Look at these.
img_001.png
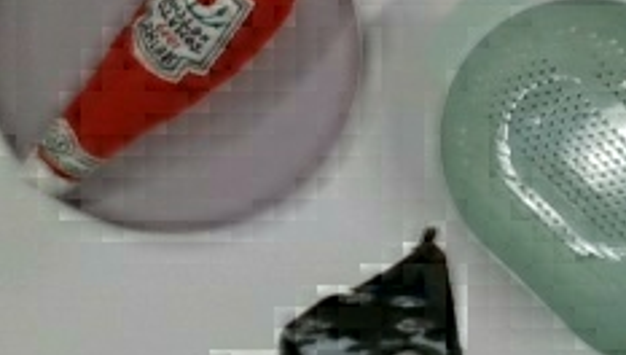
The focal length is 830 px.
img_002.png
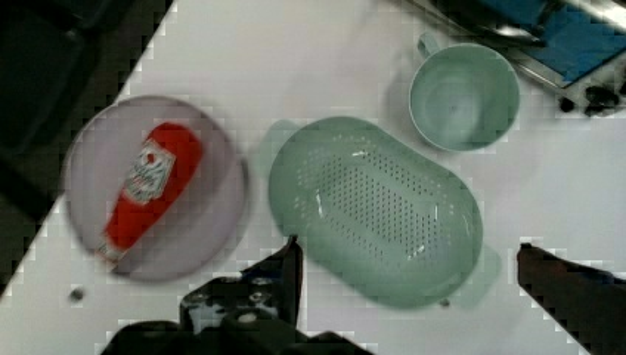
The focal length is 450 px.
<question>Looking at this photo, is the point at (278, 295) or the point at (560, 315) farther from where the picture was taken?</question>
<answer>The point at (560, 315).</answer>
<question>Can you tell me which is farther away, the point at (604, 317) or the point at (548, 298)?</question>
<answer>The point at (548, 298).</answer>
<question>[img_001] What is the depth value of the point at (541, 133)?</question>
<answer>About 510 mm.</answer>
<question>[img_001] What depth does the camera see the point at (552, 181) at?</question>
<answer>About 512 mm.</answer>
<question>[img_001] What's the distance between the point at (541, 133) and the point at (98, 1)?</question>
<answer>About 291 mm.</answer>
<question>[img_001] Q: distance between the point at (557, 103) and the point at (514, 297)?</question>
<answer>About 139 mm.</answer>
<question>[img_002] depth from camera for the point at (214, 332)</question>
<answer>About 103 mm.</answer>
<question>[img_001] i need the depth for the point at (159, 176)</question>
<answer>About 546 mm.</answer>
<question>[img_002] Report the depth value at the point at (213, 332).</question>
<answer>About 103 mm.</answer>
